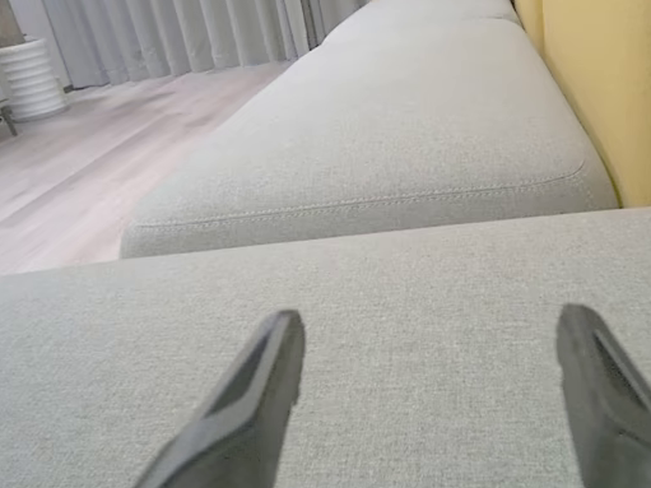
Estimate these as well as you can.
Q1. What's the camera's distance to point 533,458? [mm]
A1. ~235 mm

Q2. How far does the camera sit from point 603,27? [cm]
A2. ~68.9 cm

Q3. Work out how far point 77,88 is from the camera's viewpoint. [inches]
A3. ~168.4 in

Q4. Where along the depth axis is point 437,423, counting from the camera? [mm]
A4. ~263 mm

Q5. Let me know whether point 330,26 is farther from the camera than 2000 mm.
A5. Yes

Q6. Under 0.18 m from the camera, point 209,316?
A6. No

